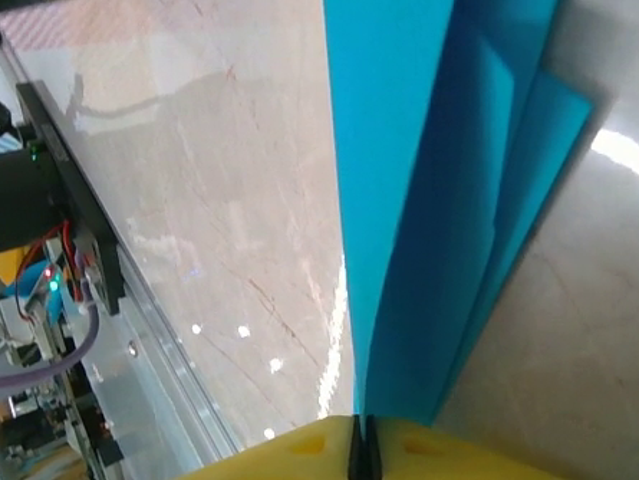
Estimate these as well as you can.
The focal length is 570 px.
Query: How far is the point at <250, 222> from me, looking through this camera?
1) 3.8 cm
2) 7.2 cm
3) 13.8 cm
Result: 3) 13.8 cm
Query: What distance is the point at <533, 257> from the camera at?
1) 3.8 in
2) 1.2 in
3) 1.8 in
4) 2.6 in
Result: 4) 2.6 in
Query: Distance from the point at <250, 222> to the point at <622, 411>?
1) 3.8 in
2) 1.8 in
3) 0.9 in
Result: 1) 3.8 in
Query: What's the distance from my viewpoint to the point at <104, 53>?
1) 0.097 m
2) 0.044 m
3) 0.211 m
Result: 3) 0.211 m
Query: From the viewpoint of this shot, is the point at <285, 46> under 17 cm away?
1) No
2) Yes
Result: 2) Yes
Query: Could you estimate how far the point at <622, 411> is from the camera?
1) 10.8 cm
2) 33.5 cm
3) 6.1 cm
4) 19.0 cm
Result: 3) 6.1 cm
